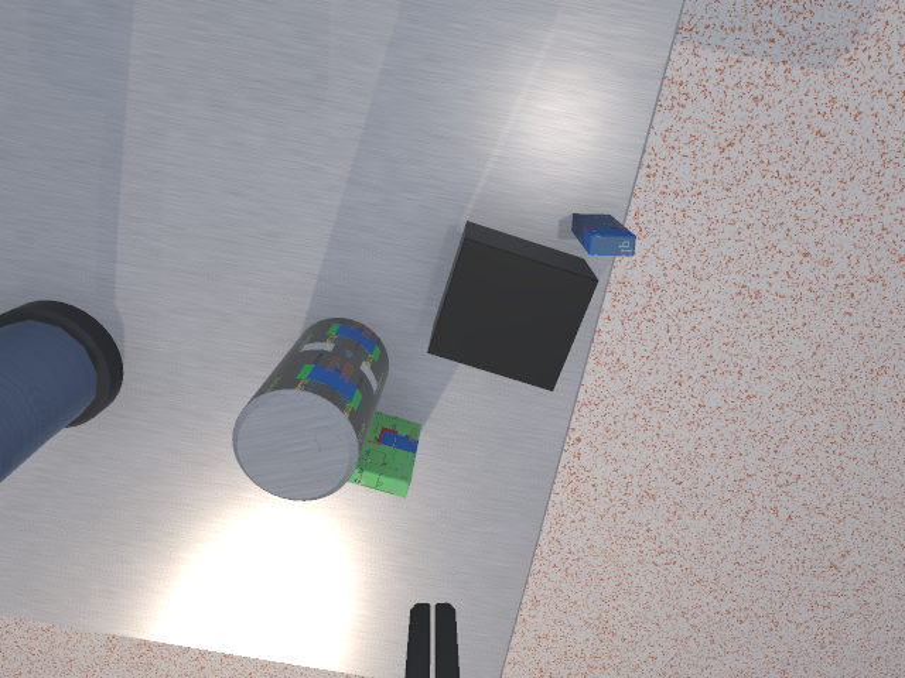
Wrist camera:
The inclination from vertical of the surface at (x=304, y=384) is 1 deg.
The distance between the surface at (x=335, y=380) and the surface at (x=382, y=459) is 0.080 m.
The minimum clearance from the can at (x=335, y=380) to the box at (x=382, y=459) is 0.007 m.
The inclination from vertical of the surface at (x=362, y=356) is 0 deg.
